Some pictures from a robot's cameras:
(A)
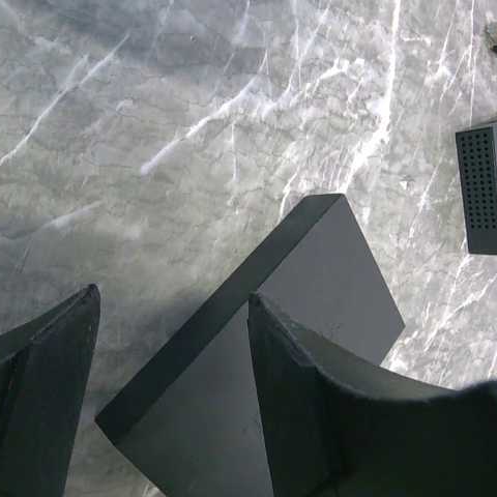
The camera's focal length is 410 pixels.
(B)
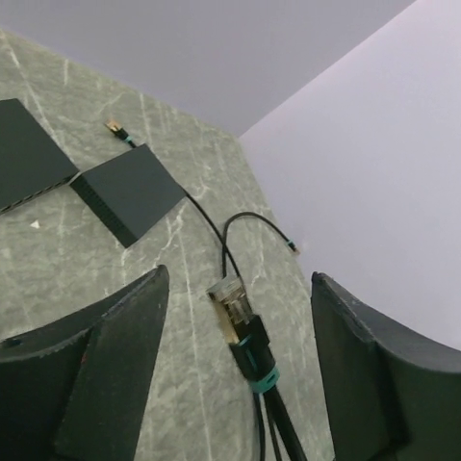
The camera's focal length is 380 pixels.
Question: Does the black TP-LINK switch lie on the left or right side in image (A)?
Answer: right

